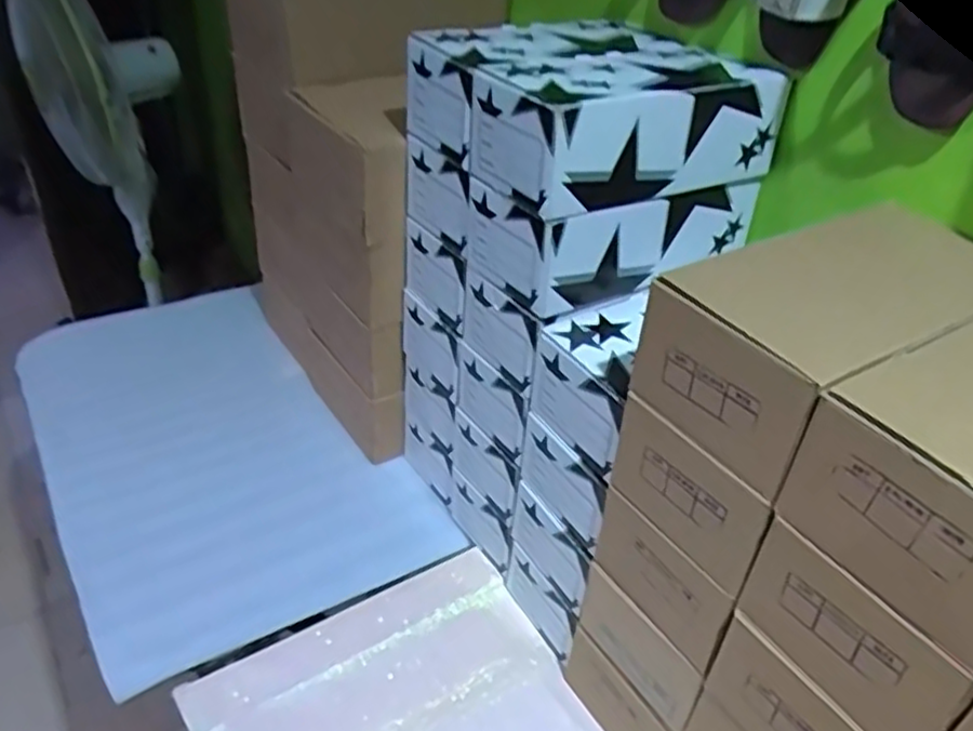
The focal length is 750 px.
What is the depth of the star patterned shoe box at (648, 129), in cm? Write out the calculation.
Edge pixels: (471, 145), (776, 135)
Physical size ≈ 27.7 cm
Apparent size = √((776 - 471)² + (145 - 135)²) = 305 px
Distance from the camera = focal length · physical size / apparent size = 750 · 27.7 / 305 = 68.1 cm
